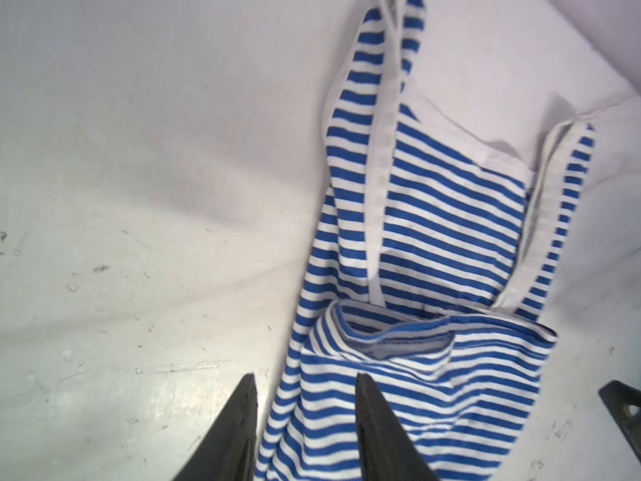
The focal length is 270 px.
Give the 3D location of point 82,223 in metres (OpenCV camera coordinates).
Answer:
(-0.104, -0.007, 0.114)

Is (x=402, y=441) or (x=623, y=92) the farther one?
(x=623, y=92)

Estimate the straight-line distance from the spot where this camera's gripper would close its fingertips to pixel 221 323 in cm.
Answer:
7.1

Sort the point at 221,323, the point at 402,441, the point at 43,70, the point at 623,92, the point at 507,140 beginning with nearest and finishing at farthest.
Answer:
the point at 402,441 < the point at 43,70 < the point at 221,323 < the point at 507,140 < the point at 623,92

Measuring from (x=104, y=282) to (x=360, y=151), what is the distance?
0.138 meters

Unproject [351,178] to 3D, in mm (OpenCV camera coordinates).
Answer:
(16, -31, 145)

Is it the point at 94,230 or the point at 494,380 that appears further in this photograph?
the point at 494,380

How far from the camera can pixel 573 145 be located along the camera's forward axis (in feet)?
0.681

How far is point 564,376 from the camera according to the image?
11.53 inches

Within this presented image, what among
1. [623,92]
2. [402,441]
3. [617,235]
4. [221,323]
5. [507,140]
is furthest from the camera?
[617,235]

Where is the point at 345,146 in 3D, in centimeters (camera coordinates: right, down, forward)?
(1.3, -4.7, 14.4)

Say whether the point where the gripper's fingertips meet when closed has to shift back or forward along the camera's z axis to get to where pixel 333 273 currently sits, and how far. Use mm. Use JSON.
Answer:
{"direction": "forward", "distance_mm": 64}

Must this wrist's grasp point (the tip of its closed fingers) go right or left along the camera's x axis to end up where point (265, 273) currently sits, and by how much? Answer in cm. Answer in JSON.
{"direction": "left", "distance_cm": 2.6}

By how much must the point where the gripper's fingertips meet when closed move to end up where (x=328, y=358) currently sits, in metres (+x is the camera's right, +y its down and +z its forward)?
(0.008, 0.011, 0.055)

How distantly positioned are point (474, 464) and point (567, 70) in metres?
0.284

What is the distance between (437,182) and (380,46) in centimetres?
8.5

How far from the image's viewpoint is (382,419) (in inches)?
2.89

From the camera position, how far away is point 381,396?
0.083 metres

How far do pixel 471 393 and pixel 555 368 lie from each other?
16.1 centimetres

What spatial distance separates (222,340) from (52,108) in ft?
0.400

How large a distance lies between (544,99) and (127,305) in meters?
0.298

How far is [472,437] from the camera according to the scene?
20.3cm

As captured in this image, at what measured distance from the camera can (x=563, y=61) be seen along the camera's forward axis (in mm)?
206

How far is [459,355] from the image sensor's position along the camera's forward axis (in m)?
0.179

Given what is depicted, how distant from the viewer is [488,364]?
19.4cm

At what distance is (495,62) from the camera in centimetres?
18.2

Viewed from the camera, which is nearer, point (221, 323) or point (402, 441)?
point (402, 441)
